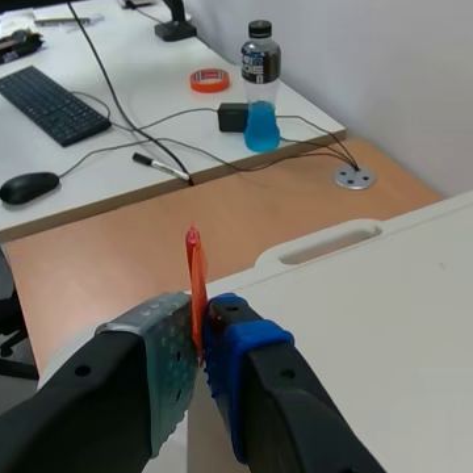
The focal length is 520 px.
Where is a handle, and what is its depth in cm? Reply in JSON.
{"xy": [312, 246], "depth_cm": 46.9}
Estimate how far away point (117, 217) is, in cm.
84.9
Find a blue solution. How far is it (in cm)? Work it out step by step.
Location: (262, 134)
Opposite edges: (262, 101), (262, 151)
Size in the image = 151 − 101 = 50 px
Physical size ≈ 8.7 cm
Distance from the camera = focal length × physical size / size in the image = 520 × 8.7 / 50 = 90.5 cm
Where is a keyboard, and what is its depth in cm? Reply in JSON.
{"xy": [68, 121], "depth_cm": 102.6}
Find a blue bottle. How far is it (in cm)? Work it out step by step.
Location: (262, 51)
Opposite edges: (261, 20), (261, 151)
Size in the image = 151 − 20 = 131 px
Physical size ≈ 21.9 cm
Distance from the camera = focal length × physical size / size in the image = 520 × 21.9 / 131 = 86.9 cm
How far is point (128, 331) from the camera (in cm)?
10.3
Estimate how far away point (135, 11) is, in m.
1.518
